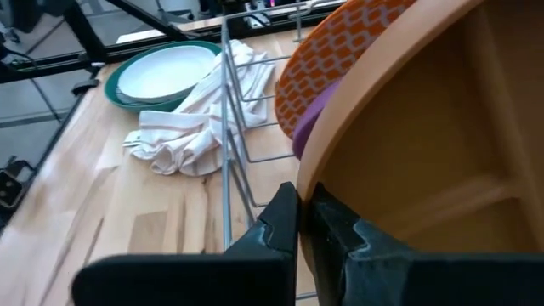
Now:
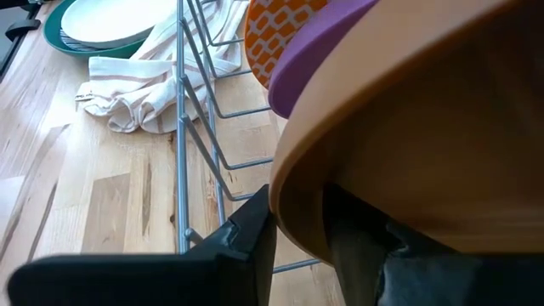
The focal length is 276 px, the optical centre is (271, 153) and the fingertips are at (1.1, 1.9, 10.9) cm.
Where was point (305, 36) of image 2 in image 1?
[323, 100]
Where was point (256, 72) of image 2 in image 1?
[282, 125]
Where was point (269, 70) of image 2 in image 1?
[293, 124]
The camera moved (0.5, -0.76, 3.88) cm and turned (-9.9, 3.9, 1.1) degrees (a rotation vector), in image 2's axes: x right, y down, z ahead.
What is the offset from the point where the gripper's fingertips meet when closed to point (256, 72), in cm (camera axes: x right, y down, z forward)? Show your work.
In image 1: (282, 125)
Lens distortion: small
Without the rotation = (282, 125) rotated by (9.9, -3.9, -1.1) degrees = (262, 75)
Shift in x = 262 - 256 = 6 px, too small to triangulate
Depth ≈ 22.0 cm
Right of the camera = (x - centre x) × depth / focal length = (256 - 271) × 22.0 / 276 = -1.2 cm
Down from the camera = (y - centre y) × depth / focal length = (72 - 153) × 22.0 / 276 = -6.5 cm
From the fingertips = (right, down, depth) - fingertips = (-1.2, -6.5, 22.0) - (1.1, 1.9, 10.9) = (-2.3, -8.4, 11.1) cm
Would closing now pinch that exact spot? no
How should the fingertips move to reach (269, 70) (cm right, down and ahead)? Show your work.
In image 1: (293, 124)
Lens distortion: small
Without the rotation = (293, 124) rotated by (9.9, -3.9, -1.1) degrees = (274, 74)
Shift in x = 274 - 269 = 5 px, too small to triangulate
Depth ≈ 22.2 cm
Right of the camera = (x - centre x) × depth / focal length = (269 - 271) × 22.2 / 276 = -0.2 cm
Down from the camera = (y - centre y) × depth / focal length = (70 - 153) × 22.2 / 276 = -6.7 cm
From the fingertips = (right, down, depth) - fingertips = (-0.2, -6.7, 22.2) - (1.1, 1.9, 10.9) = (-1.3, -8.6, 11.3) cm
Would closing now pinch that exact spot? no
